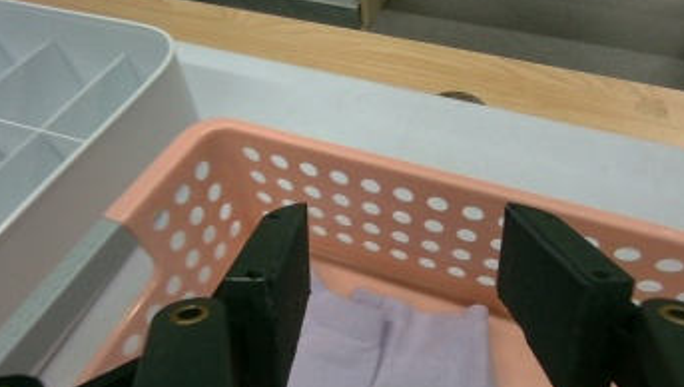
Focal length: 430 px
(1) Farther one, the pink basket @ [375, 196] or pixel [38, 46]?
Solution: pixel [38, 46]
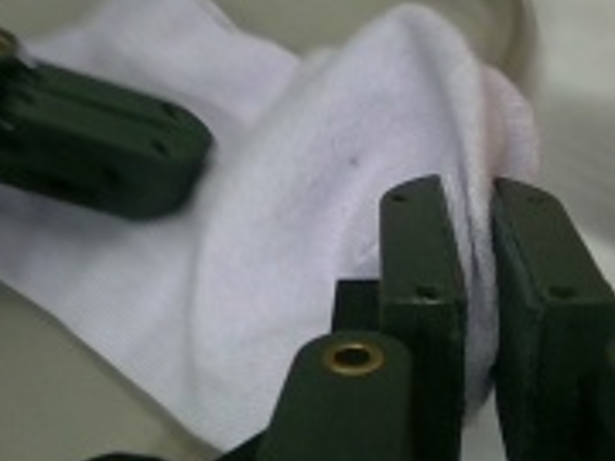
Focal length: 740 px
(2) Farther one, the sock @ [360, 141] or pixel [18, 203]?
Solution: pixel [18, 203]
